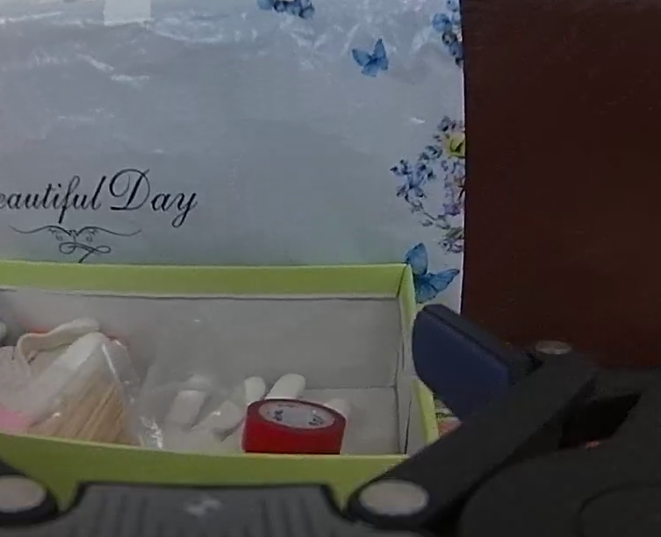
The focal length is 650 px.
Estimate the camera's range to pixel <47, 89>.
approximately 356 millimetres
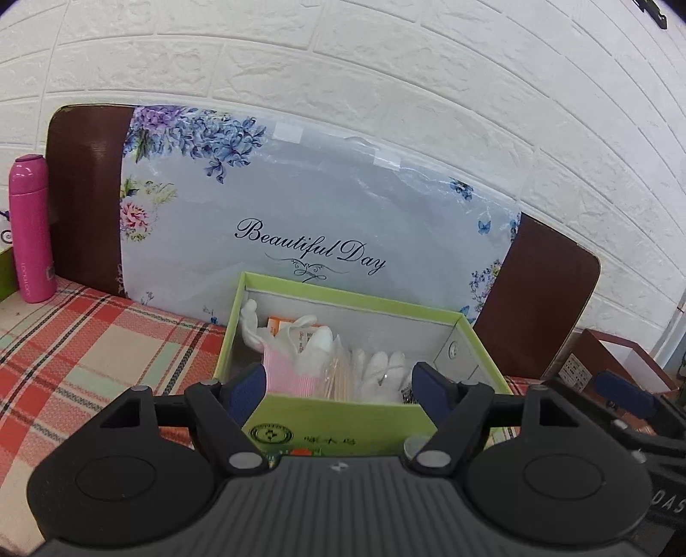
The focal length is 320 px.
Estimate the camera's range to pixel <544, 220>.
approximately 370 millimetres
